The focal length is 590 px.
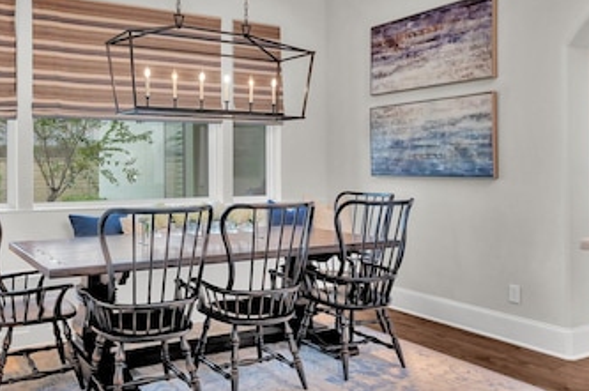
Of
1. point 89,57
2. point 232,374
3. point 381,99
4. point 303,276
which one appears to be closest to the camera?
point 232,374

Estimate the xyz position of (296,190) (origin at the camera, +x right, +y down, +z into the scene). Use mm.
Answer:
(-4, -56, 5559)

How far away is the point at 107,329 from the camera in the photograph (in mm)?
2643

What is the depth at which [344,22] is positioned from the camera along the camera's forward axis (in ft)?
18.1

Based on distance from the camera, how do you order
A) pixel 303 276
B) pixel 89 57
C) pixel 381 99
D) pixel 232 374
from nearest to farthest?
pixel 232 374 → pixel 303 276 → pixel 89 57 → pixel 381 99

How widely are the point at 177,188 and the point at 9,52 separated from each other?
1742 millimetres

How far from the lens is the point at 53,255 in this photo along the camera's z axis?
9.44ft

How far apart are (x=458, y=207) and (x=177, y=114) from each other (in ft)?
7.47

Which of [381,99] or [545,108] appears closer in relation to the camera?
[545,108]

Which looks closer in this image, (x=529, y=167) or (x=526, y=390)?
(x=526, y=390)

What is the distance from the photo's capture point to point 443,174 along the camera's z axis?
15.2ft

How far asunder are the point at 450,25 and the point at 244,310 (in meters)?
2.75

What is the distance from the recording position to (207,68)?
16.4ft

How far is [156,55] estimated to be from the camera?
15.4 ft

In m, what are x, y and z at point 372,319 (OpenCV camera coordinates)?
(0.58, 0.96, 4.81)

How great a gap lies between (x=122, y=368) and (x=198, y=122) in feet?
8.99

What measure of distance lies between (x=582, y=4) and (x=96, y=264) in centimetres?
326

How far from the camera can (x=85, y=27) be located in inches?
169

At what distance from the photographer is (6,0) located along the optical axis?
3.93 m

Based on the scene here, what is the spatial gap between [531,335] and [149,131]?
3.14 m

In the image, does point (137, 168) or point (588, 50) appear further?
point (137, 168)

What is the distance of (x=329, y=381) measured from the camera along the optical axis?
132 inches

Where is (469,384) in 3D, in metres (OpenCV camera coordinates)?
(0.92, 1.01, 3.41)
